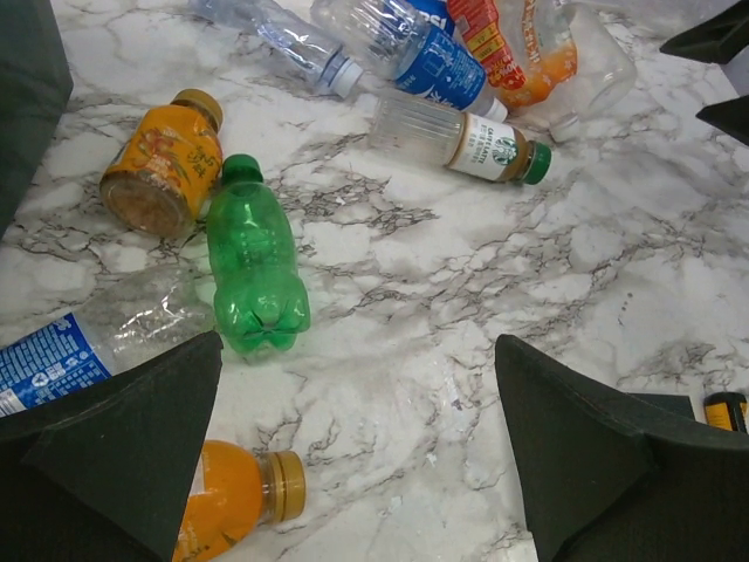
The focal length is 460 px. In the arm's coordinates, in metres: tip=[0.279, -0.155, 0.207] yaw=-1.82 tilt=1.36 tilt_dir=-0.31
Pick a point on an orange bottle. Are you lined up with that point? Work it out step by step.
Orange bottle: pixel (240, 491)
Where the gripper would land if it went straight down: (290, 437)
Error right in the image ~ -0.030 m
Error up in the image ~ -0.037 m
Image right, in the arm's axes = (cos(yaw), sin(yaw)) = (cos(-1.82), sin(-1.82)) = (-0.247, -0.969)
Image up, in the arm's axes = (-sin(yaw), cos(yaw)) = (0.969, -0.247)
Move = error right * image right + error up * image up = -0.030 * (-0.247, -0.969) + (-0.037) * (0.969, -0.247) = (-0.028, 0.038) m
New position = tip + move = (0.279, -0.155) + (-0.028, 0.038) = (0.251, -0.117) m
Length of the move = sqrt((-0.028)**2 + 0.038**2) = 0.047 m
Lined up (within 0.02 m)? 0.047 >= 0.02, so no
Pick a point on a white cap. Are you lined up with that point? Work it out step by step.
White cap: pixel (344, 81)
Where the gripper would land if it went straight down: (290, 437)
Error right in the image ~ 0.017 m
Error up in the image ~ 0.314 m
Image right, in the arm's axes = (cos(yaw), sin(yaw)) = (cos(-1.82), sin(-1.82)) = (-0.247, -0.969)
Image up, in the arm's axes = (-sin(yaw), cos(yaw)) = (0.969, -0.247)
Move = error right * image right + error up * image up = 0.017 * (-0.247, -0.969) + 0.314 * (0.969, -0.247) = (0.300, -0.094) m
New position = tip + move = (0.279, -0.155) + (0.300, -0.094) = (0.579, -0.249) m
Length of the move = sqrt(0.300**2 + (-0.094)**2) = 0.314 m
Lined up (within 0.02 m)? 0.314 >= 0.02, so no
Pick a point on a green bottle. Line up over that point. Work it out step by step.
Green bottle: pixel (261, 303)
Where the gripper would land if it went straight down: (290, 437)
Error right in the image ~ -0.031 m
Error up in the image ~ 0.065 m
Image right, in the arm's axes = (cos(yaw), sin(yaw)) = (cos(-1.82), sin(-1.82)) = (-0.247, -0.969)
Image up, in the arm's axes = (-sin(yaw), cos(yaw)) = (0.969, -0.247)
Move = error right * image right + error up * image up = -0.031 * (-0.247, -0.969) + 0.065 * (0.969, -0.247) = (0.071, 0.014) m
New position = tip + move = (0.279, -0.155) + (0.071, 0.014) = (0.350, -0.141) m
Length of the move = sqrt(0.071**2 + 0.014**2) = 0.072 m
Already lined up (within 0.02 m)? 0.072 >= 0.02, so no
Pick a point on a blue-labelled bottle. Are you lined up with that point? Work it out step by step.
Blue-labelled bottle: pixel (391, 38)
Where the gripper would land if it went straight down: (290, 437)
Error right in the image ~ 0.057 m
Error up in the image ~ 0.361 m
Image right, in the arm's axes = (cos(yaw), sin(yaw)) = (cos(-1.82), sin(-1.82)) = (-0.247, -0.969)
Image up, in the arm's axes = (-sin(yaw), cos(yaw)) = (0.969, -0.247)
Move = error right * image right + error up * image up = 0.057 * (-0.247, -0.969) + 0.361 * (0.969, -0.247) = (0.336, -0.144) m
New position = tip + move = (0.279, -0.155) + (0.336, -0.144) = (0.615, -0.299) m
Length of the move = sqrt(0.336**2 + (-0.144)**2) = 0.366 m
Lined up (within 0.02 m)? 0.366 >= 0.02, so no
